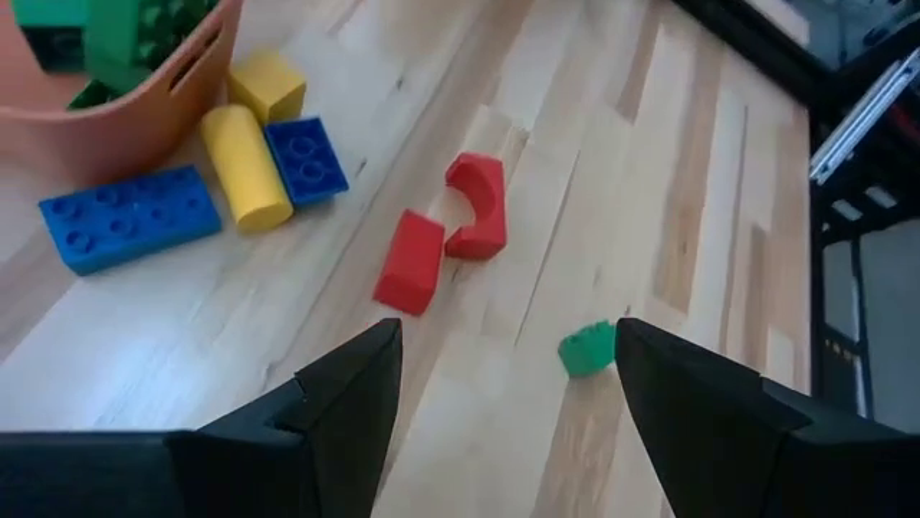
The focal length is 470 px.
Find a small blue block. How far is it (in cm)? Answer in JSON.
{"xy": [306, 158], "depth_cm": 25.7}
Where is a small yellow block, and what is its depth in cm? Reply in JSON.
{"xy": [269, 84], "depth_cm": 25.2}
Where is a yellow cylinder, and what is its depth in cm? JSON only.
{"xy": [246, 164], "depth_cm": 23.5}
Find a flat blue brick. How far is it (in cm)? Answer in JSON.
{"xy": [130, 216], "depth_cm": 21.3}
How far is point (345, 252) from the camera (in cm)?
27.1
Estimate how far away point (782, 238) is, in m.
0.457
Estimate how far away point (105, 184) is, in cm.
21.5
